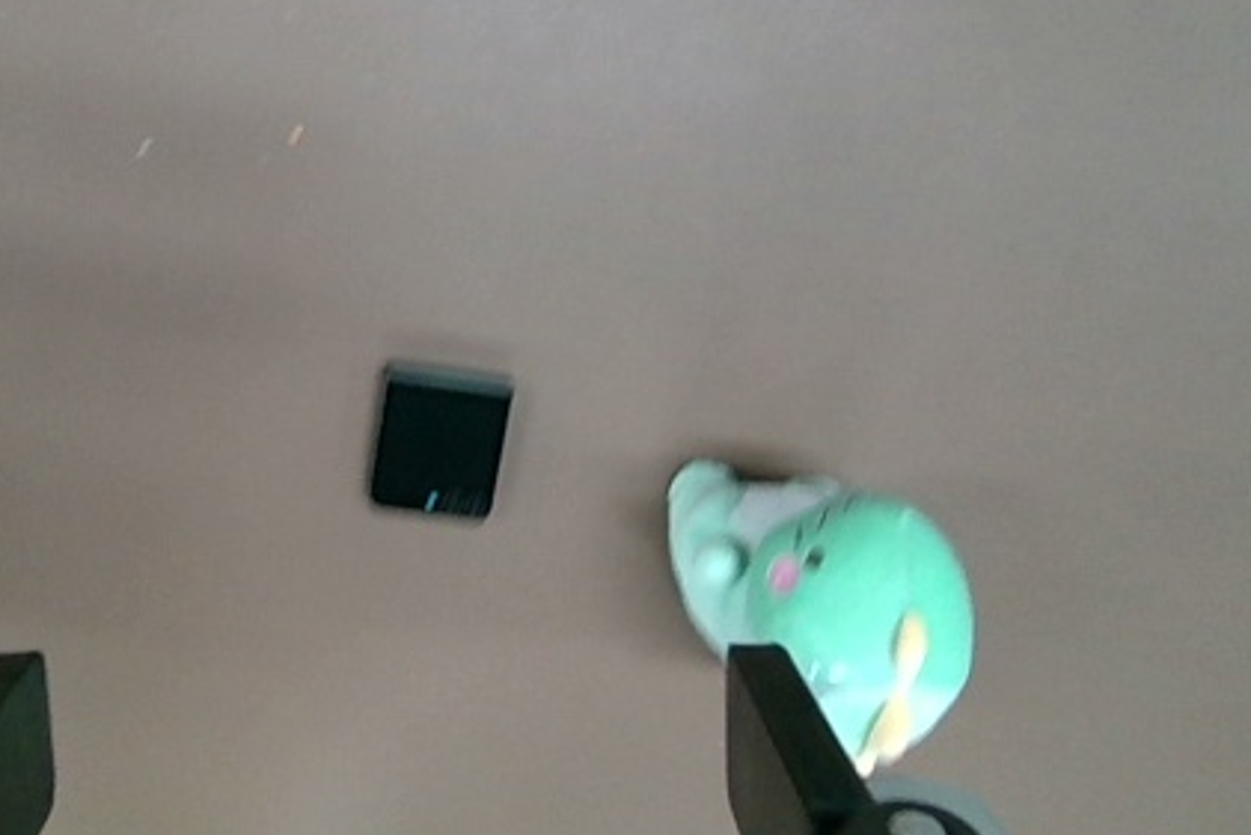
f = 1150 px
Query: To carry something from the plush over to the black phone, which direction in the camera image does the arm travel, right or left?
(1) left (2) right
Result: 1
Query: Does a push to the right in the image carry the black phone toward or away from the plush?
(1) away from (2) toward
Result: 2
